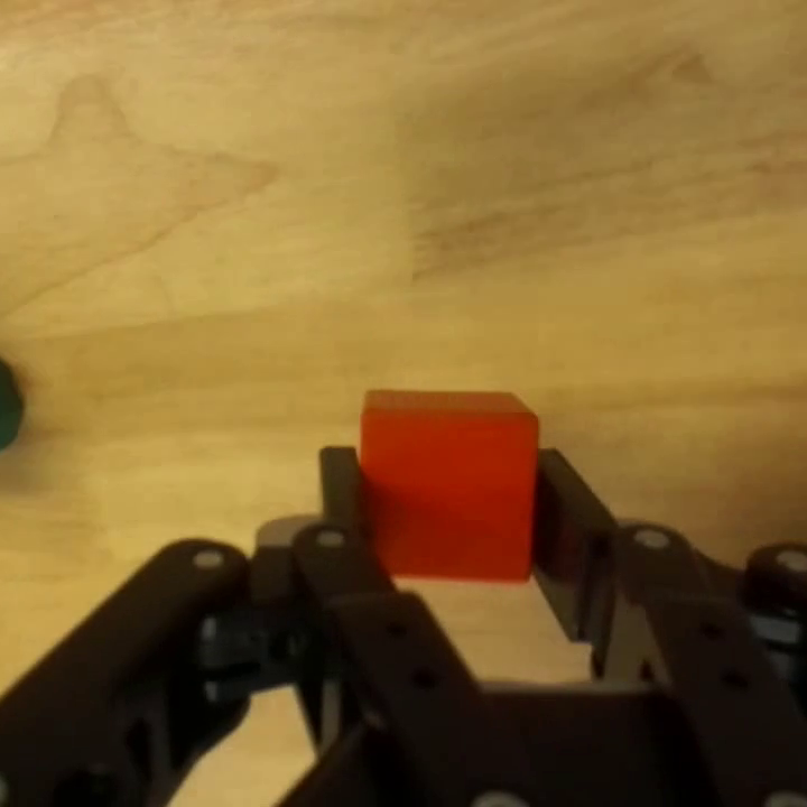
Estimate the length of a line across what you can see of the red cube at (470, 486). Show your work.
Physical size ≈ 3.1 cm
Edges: (362, 482), (534, 489)
Apparent size = √((534 - 362)² + (489 - 482)²) = 172 px
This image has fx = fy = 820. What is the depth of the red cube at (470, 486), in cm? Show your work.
Depth = focal length · physical size / apparent size = 820 · 3.1 / 172 = 14.8 cm
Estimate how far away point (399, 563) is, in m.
0.154
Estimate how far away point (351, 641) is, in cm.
9.4
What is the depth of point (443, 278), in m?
0.220
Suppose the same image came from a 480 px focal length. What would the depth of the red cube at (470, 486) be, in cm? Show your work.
Depth = focal length · physical size / apparent size = 480 · 3.1 / 172 = 8.7 cm
